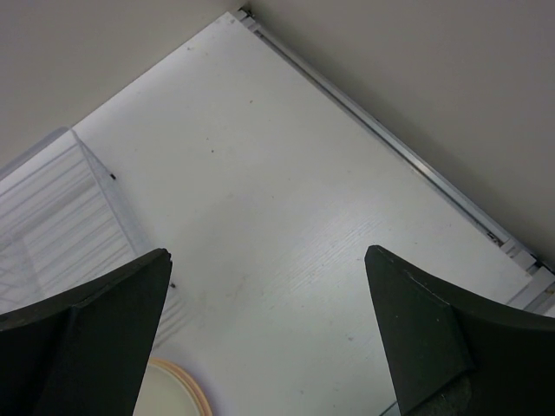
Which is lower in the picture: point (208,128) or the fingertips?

the fingertips

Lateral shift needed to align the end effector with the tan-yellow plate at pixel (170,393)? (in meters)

left: 0.13 meters

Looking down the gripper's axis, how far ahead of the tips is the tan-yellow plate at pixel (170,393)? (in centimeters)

roughly 2 centimeters

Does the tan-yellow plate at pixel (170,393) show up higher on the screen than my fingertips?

no

